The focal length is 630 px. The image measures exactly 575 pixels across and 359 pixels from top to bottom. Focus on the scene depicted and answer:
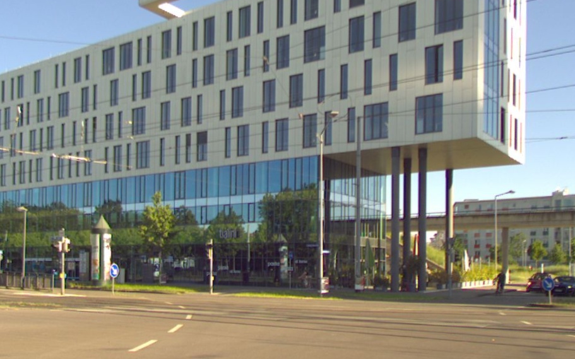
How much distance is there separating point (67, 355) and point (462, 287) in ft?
159

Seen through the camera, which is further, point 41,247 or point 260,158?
point 41,247

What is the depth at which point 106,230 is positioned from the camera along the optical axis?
4625cm

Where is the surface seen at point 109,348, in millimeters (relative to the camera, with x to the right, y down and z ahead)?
(-3145, 2892, 10637)

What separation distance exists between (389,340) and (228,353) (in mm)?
3621

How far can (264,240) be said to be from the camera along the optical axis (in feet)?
179

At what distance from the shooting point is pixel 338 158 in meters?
53.5

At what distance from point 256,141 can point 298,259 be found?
11.0 m

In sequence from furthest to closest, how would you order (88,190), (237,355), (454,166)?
(88,190) > (454,166) > (237,355)

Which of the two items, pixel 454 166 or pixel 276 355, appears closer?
pixel 276 355

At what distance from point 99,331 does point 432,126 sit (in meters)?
39.2

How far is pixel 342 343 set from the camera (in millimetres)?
11876

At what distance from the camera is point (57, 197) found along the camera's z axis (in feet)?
229

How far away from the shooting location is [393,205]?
49.0m

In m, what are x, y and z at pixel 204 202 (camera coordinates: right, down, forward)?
(-7.81, 2.00, 58.47)

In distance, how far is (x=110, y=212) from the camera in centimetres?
6498

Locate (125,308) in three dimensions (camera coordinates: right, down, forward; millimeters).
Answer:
(-5478, 4201, 20559)

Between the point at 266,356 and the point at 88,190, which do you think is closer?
the point at 266,356

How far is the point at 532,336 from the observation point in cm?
1390

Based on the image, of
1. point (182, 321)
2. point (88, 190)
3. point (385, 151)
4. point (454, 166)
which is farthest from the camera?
point (88, 190)

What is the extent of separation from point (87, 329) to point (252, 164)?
4267 cm

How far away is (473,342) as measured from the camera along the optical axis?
12.6m

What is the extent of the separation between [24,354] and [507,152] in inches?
1912
